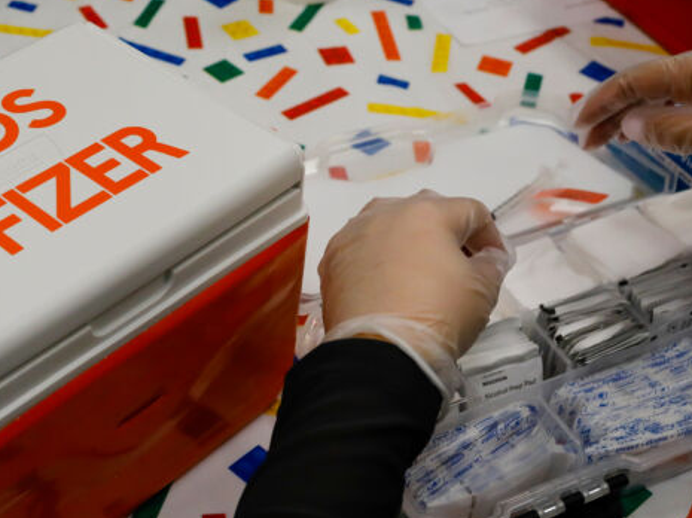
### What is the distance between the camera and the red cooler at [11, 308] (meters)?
Approx. 0.738 m

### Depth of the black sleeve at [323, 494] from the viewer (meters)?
Approx. 0.747 m

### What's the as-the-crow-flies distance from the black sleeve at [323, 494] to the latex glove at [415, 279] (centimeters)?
Approx. 14.3 cm

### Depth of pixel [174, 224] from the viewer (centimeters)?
Approx. 78.2 cm

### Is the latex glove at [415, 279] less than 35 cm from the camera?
No

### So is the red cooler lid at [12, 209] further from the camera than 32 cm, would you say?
Yes

